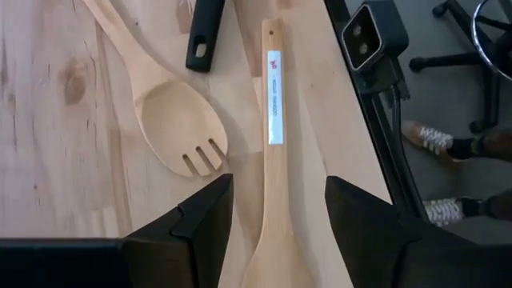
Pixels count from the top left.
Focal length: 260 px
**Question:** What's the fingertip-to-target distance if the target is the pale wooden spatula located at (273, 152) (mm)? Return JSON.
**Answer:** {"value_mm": 117}

